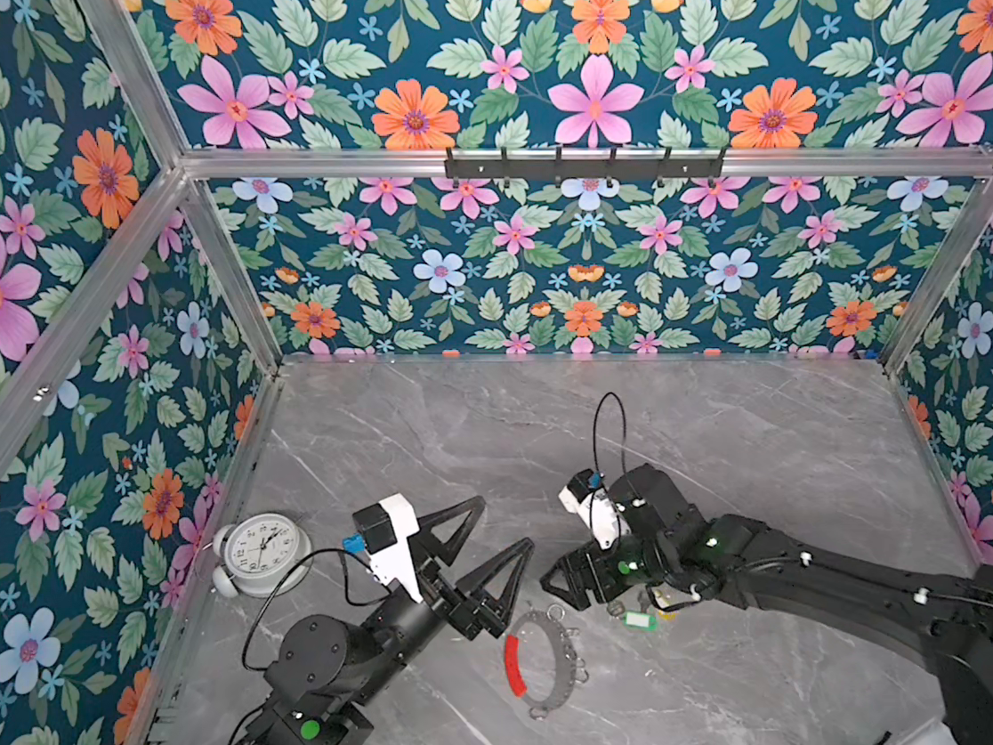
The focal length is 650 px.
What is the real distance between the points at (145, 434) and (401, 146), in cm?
55.0
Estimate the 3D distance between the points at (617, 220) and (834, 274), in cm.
39.9
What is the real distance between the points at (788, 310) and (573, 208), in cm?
45.2
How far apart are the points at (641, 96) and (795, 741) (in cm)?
86.9
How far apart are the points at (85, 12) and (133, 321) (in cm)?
36.9
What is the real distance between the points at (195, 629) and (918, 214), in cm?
125.9
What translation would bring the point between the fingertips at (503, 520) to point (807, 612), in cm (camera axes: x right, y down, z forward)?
27.0, 7.0, -6.7
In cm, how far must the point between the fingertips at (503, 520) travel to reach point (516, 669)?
33.6
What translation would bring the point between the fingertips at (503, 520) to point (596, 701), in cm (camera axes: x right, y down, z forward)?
10.6, 26.9, 21.3
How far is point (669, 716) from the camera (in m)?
0.838
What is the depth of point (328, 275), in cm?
112.5
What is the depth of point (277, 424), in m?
1.144
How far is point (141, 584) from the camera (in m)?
0.908
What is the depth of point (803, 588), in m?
0.554
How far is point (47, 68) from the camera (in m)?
0.730
